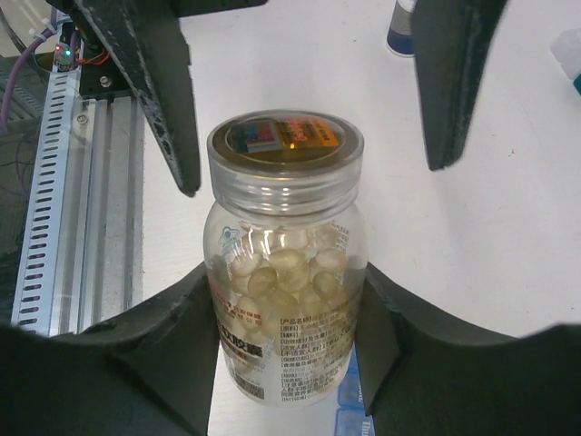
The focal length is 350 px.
Seen from the camera, point x=331, y=197 lies at a depth of 8.2 centimeters.
The distance separating point x=485, y=59 and point x=169, y=48 is roughly 10.0 centimeters.
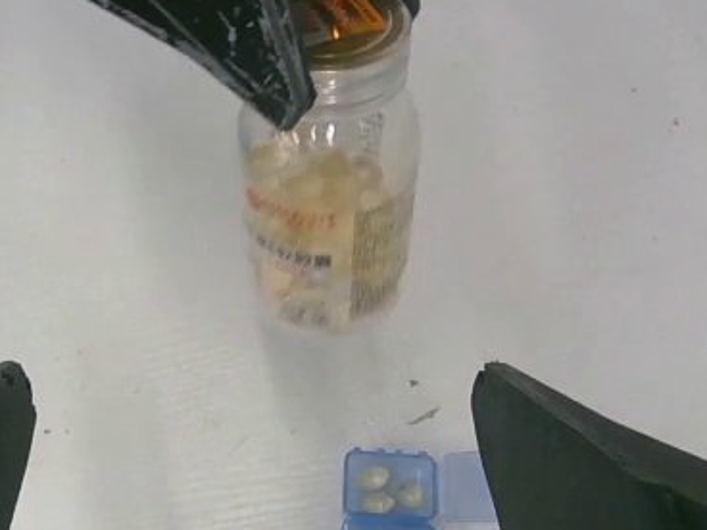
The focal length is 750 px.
Seen from the camera, point x=100, y=419 lies at a depth of 33.3 centimeters.
The distance separating point x=22, y=233 and point x=218, y=406 is roughly 13.8 centimeters.
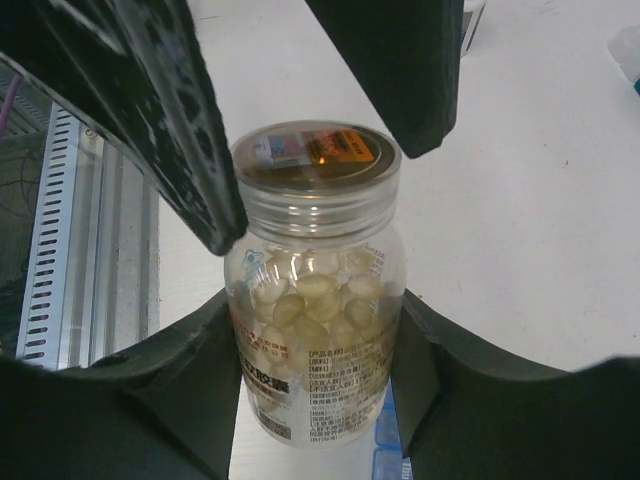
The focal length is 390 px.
Seen from the camera, point x=210, y=102 lies at a depth of 6.1 centimeters.
The distance separating point x=401, y=322 and point x=594, y=276 is roughly 31.4 centimeters.
